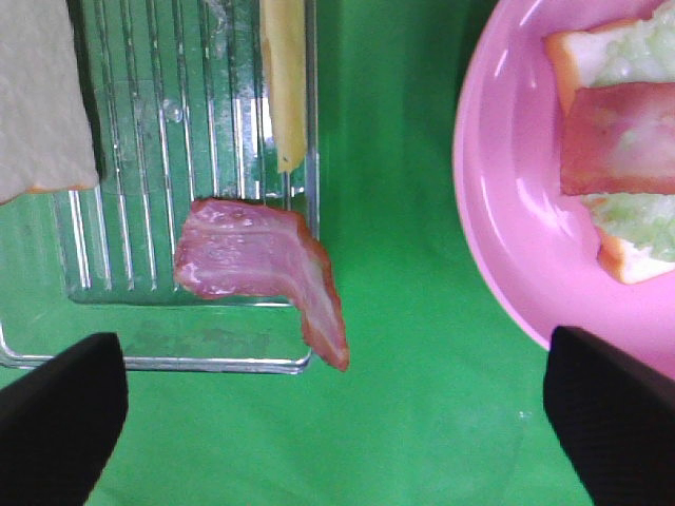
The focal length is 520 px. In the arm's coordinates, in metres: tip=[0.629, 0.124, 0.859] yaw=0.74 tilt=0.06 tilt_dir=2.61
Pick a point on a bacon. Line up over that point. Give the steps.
Bacon: pixel (619, 125)
Going straight down, the gripper lands at: (335, 294)
Gap right in the picture ≈ 0.105 m
Gap up in the picture ≈ 0.047 m
Picture right, in the arm's axes = (cos(yaw), sin(yaw)) = (cos(0.74), sin(0.74)) = (0.738, 0.674)
Picture up, in the arm's axes = (-sin(yaw), cos(yaw)) = (-0.674, 0.738)
Move = gap right * picture right + gap up * picture up = 0.105 * (0.738, 0.674) + 0.047 * (-0.674, 0.738) = (0.046, 0.105) m
New position = tip + move = (0.629, 0.124) + (0.046, 0.105) = (0.675, 0.229) m
Length of the move = sqrt(0.046^2 + 0.105^2) = 0.115 m
Already lined up (within 0.02 m)? 0.115 >= 0.02, so no
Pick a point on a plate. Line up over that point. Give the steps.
Plate: pixel (533, 241)
Going straight down, the gripper lands at: (335, 294)
Gap right in the picture ≈ 0.090 m
Gap up in the picture ≈ -0.007 m, ignoring height (the point only appears above the landing spot because of the viewpoint)
Picture right, in the arm's axes = (cos(yaw), sin(yaw)) = (cos(0.74), sin(0.74)) = (0.738, 0.674)
Picture up, in the arm's axes = (-sin(yaw), cos(yaw)) = (-0.674, 0.738)
Move = gap right * picture right + gap up * picture up = 0.090 * (0.738, 0.674) + (-0.007) * (-0.674, 0.738) = (0.071, 0.055) m
New position = tip + move = (0.629, 0.124) + (0.071, 0.055) = (0.700, 0.179) m
Length of the move = sqrt(0.071^2 + 0.055^2) = 0.090 m
Already lined up (within 0.02 m)? 0.090 >= 0.02, so no
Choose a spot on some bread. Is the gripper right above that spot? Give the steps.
Bread: pixel (45, 131)
Going straight down, the gripper lands at: (335, 294)
Gap right in the picture ≈ -0.112 m
Gap up in the picture ≈ 0.039 m
Picture right, in the arm's axes = (cos(yaw), sin(yaw)) = (cos(0.74), sin(0.74)) = (0.738, 0.674)
Picture up, in the arm's axes = (-sin(yaw), cos(yaw)) = (-0.674, 0.738)
Move = gap right * picture right + gap up * picture up = -0.112 * (0.738, 0.674) + 0.039 * (-0.674, 0.738) = (-0.109, -0.047) m
New position = tip + move = (0.629, 0.124) + (-0.109, -0.047) = (0.520, 0.077) m
Length of the move = sqrt((-0.109)^2 + (-0.047)^2) = 0.119 m
Lined up (within 0.02 m)? 0.119 >= 0.02, so no
